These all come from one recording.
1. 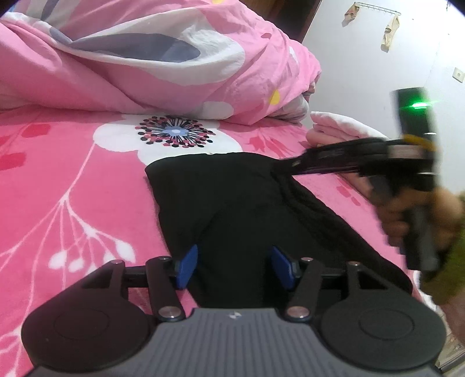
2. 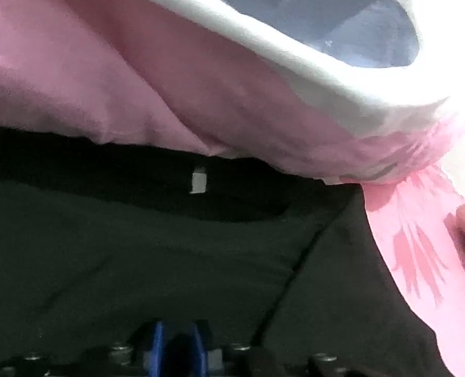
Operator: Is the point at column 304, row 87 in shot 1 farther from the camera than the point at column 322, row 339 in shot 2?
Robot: Yes
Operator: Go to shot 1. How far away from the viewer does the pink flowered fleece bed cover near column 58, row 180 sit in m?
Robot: Approx. 0.161 meters
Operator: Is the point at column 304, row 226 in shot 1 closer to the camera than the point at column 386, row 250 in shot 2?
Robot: Yes
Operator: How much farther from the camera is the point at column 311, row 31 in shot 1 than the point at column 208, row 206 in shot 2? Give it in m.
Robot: 1.272 meters
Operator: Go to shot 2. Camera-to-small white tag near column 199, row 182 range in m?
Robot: Approx. 0.238 meters
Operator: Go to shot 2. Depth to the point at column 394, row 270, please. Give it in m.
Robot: Approx. 0.329 meters
